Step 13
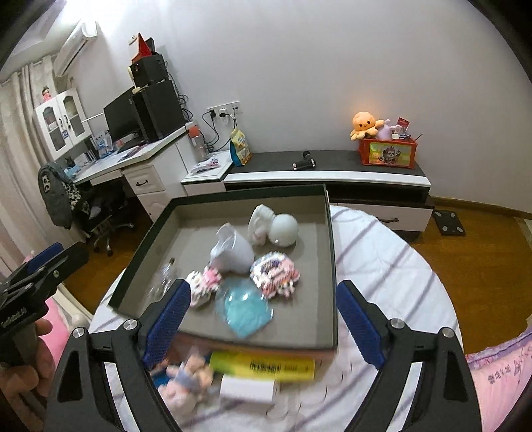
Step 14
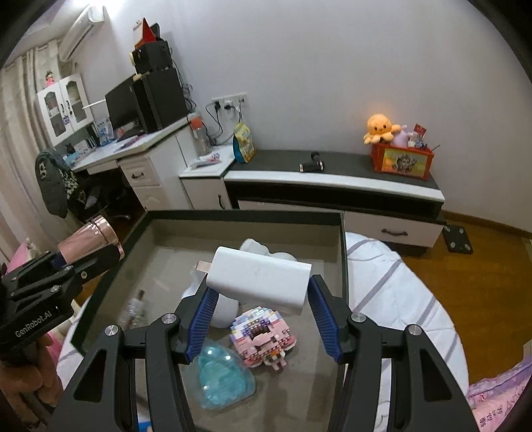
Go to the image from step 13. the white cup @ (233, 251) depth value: 240 millimetres
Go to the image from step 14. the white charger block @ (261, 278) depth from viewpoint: 90 millimetres
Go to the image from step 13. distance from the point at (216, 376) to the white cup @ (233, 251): 144 millimetres
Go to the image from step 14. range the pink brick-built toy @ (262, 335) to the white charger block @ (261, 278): 98 millimetres
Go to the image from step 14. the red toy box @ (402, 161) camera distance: 804 millimetres
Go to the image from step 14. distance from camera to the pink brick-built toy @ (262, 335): 159 millimetres
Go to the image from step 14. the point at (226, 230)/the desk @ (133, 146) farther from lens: The desk @ (133, 146)
